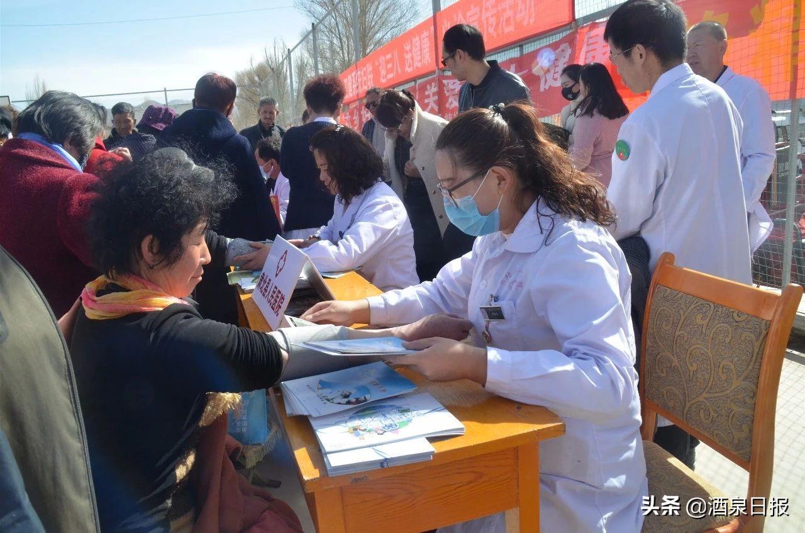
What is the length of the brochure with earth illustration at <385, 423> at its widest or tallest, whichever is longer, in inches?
8.7 inches

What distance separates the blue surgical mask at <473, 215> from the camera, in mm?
1520 millimetres

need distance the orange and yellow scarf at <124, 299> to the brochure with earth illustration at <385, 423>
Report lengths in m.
0.479 metres

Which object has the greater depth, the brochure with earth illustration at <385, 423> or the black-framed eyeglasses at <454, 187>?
the black-framed eyeglasses

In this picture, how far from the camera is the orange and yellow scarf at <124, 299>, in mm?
1249 millimetres

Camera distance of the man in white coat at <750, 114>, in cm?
249.0 centimetres

